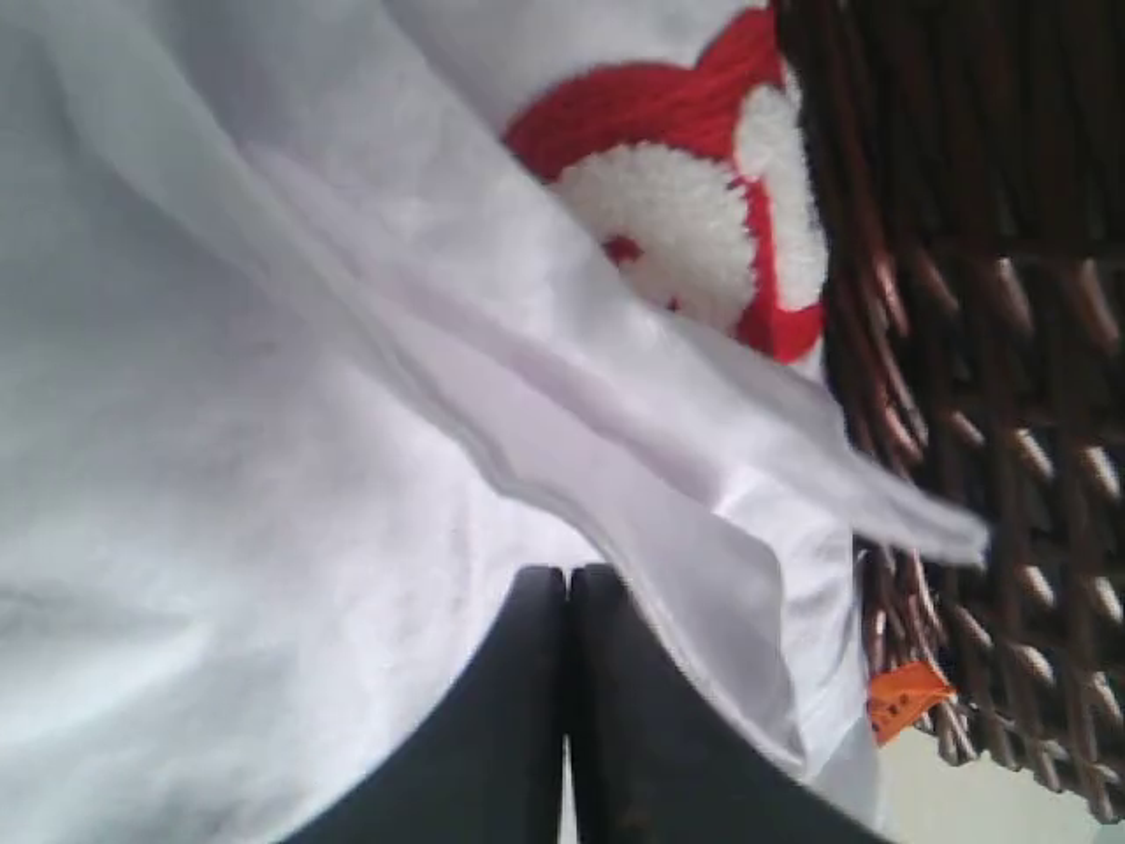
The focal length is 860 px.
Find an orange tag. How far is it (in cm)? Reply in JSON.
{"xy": [906, 698], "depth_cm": 24.1}
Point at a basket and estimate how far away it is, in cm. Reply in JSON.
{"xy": [1002, 352], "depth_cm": 18.2}
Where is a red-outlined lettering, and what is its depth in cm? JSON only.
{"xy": [686, 196], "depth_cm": 15.7}
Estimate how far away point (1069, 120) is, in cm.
14.8
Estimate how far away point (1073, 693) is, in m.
0.23
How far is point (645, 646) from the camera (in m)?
0.09
